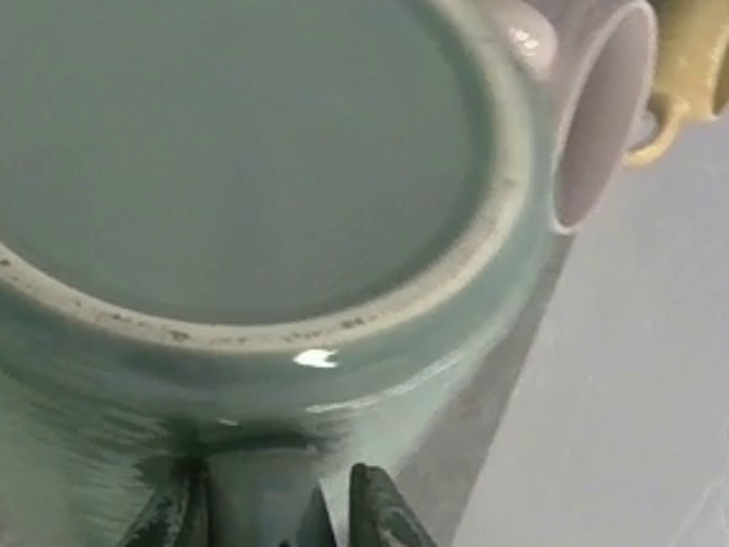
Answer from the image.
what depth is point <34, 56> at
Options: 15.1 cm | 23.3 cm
15.1 cm

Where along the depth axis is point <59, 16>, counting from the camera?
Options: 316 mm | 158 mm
158 mm

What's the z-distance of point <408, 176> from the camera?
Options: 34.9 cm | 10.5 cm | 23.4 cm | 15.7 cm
15.7 cm

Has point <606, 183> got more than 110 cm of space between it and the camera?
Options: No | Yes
No

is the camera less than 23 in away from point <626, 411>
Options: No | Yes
No

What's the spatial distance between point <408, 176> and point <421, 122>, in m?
0.012 m

